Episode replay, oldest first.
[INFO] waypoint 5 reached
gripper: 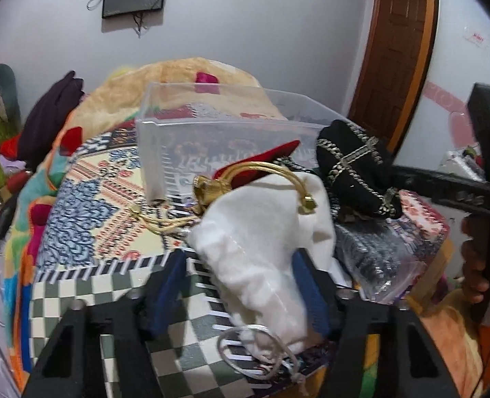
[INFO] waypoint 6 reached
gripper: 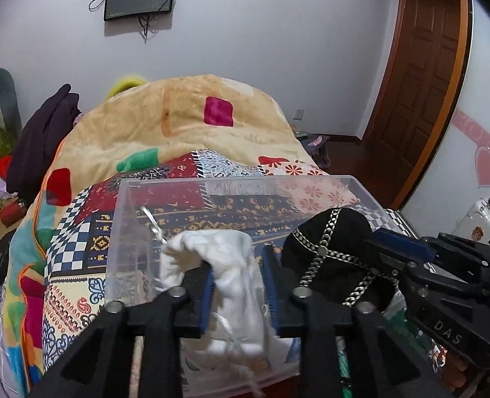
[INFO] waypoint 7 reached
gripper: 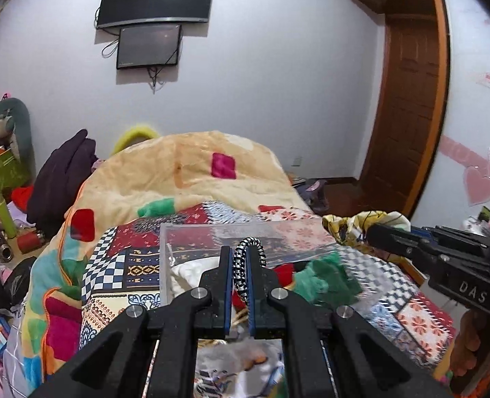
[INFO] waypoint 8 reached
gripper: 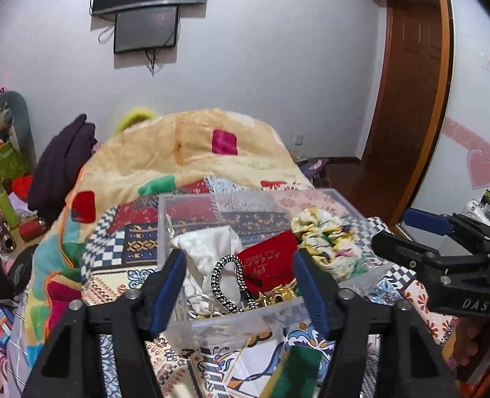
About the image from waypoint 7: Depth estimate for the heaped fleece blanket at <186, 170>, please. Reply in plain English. Relative to the camera, the heaped fleece blanket at <186, 170> sits at a depth of 616 millimeters.
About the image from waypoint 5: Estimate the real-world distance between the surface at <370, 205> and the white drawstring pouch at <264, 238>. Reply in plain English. The 3D distance between the surface at <370, 205> and the white drawstring pouch at <264, 238> comes to 90 millimeters.
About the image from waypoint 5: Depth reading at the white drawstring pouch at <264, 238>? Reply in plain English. Seen from the camera, the white drawstring pouch at <264, 238> lies at a depth of 107 millimeters.
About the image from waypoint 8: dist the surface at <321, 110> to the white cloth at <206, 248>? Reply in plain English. Measured in 3D, the distance from the surface at <321, 110> to the white cloth at <206, 248> is 1847 millimeters.
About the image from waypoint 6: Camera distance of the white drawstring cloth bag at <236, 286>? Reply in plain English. In camera coordinates, the white drawstring cloth bag at <236, 286> has a depth of 95 millimeters.
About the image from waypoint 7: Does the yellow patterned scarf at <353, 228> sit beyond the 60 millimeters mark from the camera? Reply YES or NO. YES
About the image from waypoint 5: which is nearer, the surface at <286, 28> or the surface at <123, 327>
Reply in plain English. When the surface at <286, 28> and the surface at <123, 327> are compared by distance to the camera, the closer is the surface at <123, 327>.
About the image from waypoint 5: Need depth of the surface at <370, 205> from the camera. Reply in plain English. Looking through the camera, the surface at <370, 205> is about 137 millimeters away.
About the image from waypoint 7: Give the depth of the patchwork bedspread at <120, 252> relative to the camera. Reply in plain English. The scene depth at the patchwork bedspread at <120, 252> is 286 millimeters.
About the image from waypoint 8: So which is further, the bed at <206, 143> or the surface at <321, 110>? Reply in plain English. Of the pair the bed at <206, 143> and the surface at <321, 110>, the one farther out is the surface at <321, 110>.
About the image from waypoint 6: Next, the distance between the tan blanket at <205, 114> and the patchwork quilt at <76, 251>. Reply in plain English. The Euclidean distance from the tan blanket at <205, 114> to the patchwork quilt at <76, 251> measures 468 millimeters.
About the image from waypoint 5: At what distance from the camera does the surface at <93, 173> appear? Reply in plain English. The surface at <93, 173> appears at a camera distance of 191 millimeters.
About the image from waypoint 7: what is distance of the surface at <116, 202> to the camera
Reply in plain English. The camera's distance to the surface at <116, 202> comes out to 502 millimeters.
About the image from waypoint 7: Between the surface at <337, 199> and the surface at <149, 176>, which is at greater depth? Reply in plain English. Between the surface at <337, 199> and the surface at <149, 176>, the more distant from the lens is the surface at <337, 199>.
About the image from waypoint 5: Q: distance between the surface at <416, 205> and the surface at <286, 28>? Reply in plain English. Straight-line distance, the surface at <416, 205> to the surface at <286, 28>: 1682 millimeters.
